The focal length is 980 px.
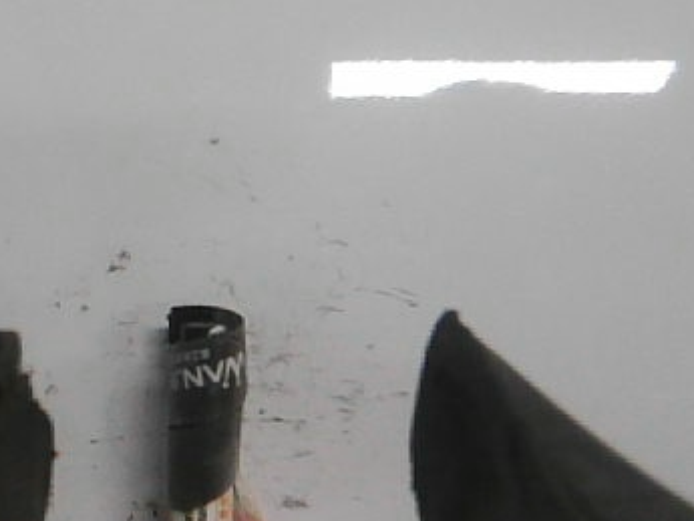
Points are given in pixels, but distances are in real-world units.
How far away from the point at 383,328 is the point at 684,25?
4.36 inches

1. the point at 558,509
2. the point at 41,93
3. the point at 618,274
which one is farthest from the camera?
the point at 618,274

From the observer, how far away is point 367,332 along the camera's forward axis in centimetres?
27.0

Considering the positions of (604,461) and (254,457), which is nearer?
(604,461)

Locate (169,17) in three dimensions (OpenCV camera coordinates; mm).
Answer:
(-46, -64, 251)

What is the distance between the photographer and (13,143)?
25.3cm

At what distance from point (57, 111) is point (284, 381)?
0.095m

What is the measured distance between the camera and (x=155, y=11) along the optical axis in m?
0.251

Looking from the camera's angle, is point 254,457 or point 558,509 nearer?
point 558,509

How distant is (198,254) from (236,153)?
2.9 cm

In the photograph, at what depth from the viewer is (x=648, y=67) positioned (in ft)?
0.867

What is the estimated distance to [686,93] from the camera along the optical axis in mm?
266

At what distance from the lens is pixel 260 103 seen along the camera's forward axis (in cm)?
25.7

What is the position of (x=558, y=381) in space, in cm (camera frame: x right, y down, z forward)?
(5.6, 3.2, 27.5)

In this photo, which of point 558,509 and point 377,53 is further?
point 377,53

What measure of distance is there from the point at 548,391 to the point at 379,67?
0.320 ft

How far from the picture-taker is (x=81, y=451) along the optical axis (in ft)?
0.880

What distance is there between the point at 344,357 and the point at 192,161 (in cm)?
6.7

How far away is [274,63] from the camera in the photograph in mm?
256

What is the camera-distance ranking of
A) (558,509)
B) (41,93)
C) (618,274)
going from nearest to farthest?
(558,509), (41,93), (618,274)

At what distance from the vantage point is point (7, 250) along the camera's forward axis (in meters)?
0.257

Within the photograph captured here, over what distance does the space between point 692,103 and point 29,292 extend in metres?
0.182

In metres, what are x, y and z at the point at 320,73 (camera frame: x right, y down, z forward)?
(-0.007, -0.049, 0.257)
